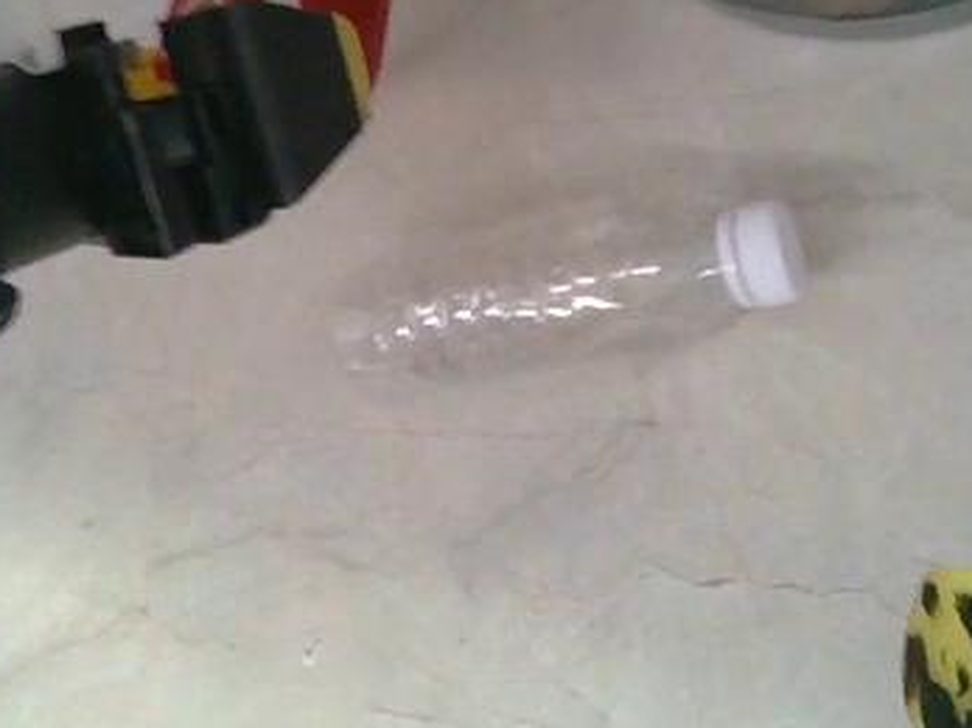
Is the white cap seen at (760,242) within a radius of 20 in around the gripper fingertips? (Y/N)
Y.
